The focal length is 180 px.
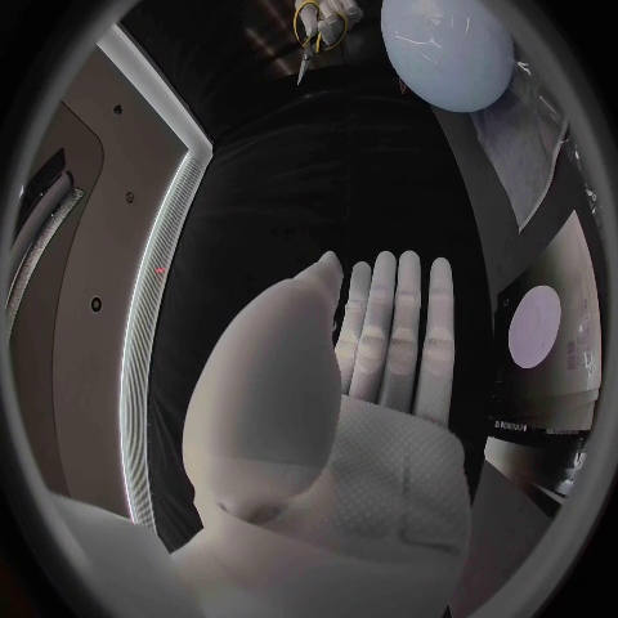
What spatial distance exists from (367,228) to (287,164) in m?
0.591

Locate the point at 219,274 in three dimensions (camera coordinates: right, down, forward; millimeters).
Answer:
(-484, -149, 853)

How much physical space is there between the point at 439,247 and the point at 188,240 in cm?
149.0

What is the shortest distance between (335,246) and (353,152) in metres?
0.464

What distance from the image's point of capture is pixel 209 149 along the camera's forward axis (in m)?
1.210

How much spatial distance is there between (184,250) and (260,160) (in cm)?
73.9

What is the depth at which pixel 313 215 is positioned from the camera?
0.728 m

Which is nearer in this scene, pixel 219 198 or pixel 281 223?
pixel 281 223

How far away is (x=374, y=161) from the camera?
0.689 m

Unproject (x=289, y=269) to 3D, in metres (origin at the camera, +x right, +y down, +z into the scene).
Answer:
(-0.087, -0.132, 0.708)

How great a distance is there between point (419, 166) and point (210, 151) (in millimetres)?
1698

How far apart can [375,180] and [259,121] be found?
1.067 meters

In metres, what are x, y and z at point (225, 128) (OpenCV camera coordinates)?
(-0.725, -1.254, 1.094)

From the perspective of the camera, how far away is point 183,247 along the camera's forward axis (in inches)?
42.01

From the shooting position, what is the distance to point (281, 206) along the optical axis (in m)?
0.804

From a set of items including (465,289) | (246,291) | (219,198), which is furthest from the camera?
(219,198)

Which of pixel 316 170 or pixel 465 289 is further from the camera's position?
pixel 316 170

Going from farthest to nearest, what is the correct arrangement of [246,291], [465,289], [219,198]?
[219,198], [246,291], [465,289]

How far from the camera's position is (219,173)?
1129 millimetres

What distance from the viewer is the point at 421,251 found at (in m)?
0.551

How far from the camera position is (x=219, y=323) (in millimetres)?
780

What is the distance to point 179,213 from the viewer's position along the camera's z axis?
1101 millimetres

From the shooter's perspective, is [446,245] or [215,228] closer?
[446,245]
